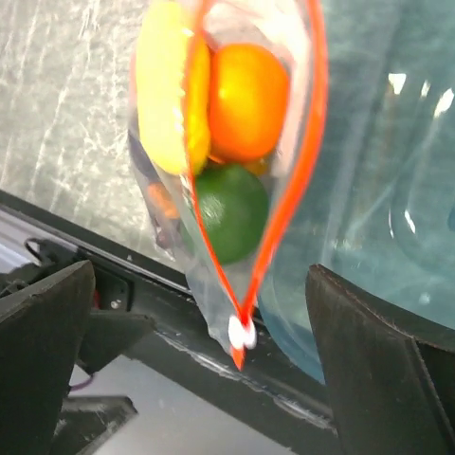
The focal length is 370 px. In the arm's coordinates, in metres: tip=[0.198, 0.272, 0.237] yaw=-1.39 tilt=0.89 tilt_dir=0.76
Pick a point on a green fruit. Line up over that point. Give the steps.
Green fruit: at (233, 198)
Going straight down, the gripper lands at: (268, 243)
Error right in the image ~ -0.046 m
Error up in the image ~ 0.019 m
Image right, in the arm's axes = (cos(yaw), sin(yaw)) = (cos(-1.39), sin(-1.39)) = (0.180, -0.984)
Image up, in the arm's axes = (-sin(yaw), cos(yaw)) = (0.984, 0.180)
Move = error right * image right + error up * image up = -0.046 * (0.180, -0.984) + 0.019 * (0.984, 0.180) = (0.010, 0.049) m
Goal = tip + move = (0.198, 0.272) + (0.010, 0.049) = (0.208, 0.321) m
Length of the move = sqrt(0.010**2 + 0.049**2) = 0.050 m
Lined up before moving (within 0.02 m)? 0.050 >= 0.02, so no
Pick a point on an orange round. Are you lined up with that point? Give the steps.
Orange round: at (250, 80)
Going straight down, the gripper lands at: (268, 243)
Error right in the image ~ -0.037 m
Error up in the image ~ 0.096 m
Image right, in the arm's axes = (cos(yaw), sin(yaw)) = (cos(-1.39), sin(-1.39)) = (0.180, -0.984)
Image up, in the arm's axes = (-sin(yaw), cos(yaw)) = (0.984, 0.180)
Move = error right * image right + error up * image up = -0.037 * (0.180, -0.984) + 0.096 * (0.984, 0.180) = (0.088, 0.054) m
Goal = tip + move = (0.198, 0.272) + (0.088, 0.054) = (0.286, 0.326) m
Length of the move = sqrt(0.088**2 + 0.054**2) = 0.103 m
Lined up (within 0.02 m)? 0.103 >= 0.02, so no
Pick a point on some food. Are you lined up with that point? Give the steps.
Food: at (159, 70)
Going straight down, the gripper lands at: (268, 243)
Error right in the image ~ -0.078 m
Error up in the image ~ 0.100 m
Image right, in the arm's axes = (cos(yaw), sin(yaw)) = (cos(-1.39), sin(-1.39)) = (0.180, -0.984)
Image up, in the arm's axes = (-sin(yaw), cos(yaw)) = (0.984, 0.180)
Move = error right * image right + error up * image up = -0.078 * (0.180, -0.984) + 0.100 * (0.984, 0.180) = (0.084, 0.095) m
Goal = tip + move = (0.198, 0.272) + (0.084, 0.095) = (0.282, 0.367) m
Length of the move = sqrt(0.084**2 + 0.095**2) = 0.127 m
Lined up (within 0.02 m)? 0.127 >= 0.02, so no
